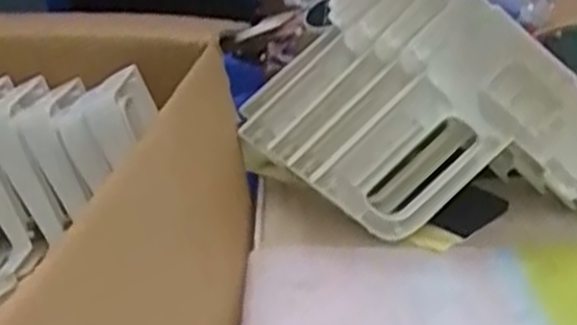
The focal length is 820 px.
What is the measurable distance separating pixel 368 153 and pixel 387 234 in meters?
0.07

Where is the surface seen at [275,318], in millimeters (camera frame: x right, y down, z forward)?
(-9, 103, 540)

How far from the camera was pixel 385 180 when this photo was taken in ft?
2.06

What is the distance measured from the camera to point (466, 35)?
578 mm

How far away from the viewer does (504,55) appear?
0.57 m

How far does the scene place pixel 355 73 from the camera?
62.8cm

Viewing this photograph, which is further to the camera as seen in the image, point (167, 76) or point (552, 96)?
point (167, 76)

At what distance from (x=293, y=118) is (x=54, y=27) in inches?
9.73

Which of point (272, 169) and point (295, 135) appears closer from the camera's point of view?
point (295, 135)

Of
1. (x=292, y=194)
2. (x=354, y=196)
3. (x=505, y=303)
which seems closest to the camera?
(x=505, y=303)

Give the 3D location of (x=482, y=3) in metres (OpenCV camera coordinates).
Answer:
(0.132, -0.108, 0.563)

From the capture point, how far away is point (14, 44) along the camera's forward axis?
2.375ft

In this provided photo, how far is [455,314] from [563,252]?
11.9 cm

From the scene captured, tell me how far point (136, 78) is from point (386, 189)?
0.693 feet

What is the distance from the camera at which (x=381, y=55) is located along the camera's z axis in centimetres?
62.4

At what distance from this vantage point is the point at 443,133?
2.066 ft

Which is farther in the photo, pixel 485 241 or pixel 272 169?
pixel 272 169

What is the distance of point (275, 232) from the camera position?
0.63m

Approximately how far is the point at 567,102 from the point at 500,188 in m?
0.11

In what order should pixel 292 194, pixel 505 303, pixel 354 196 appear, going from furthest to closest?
pixel 292 194
pixel 354 196
pixel 505 303

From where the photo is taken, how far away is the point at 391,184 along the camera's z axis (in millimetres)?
630

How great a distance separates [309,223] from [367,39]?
0.16m

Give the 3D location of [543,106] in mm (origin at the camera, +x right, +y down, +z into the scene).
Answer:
(182, -40, 595)
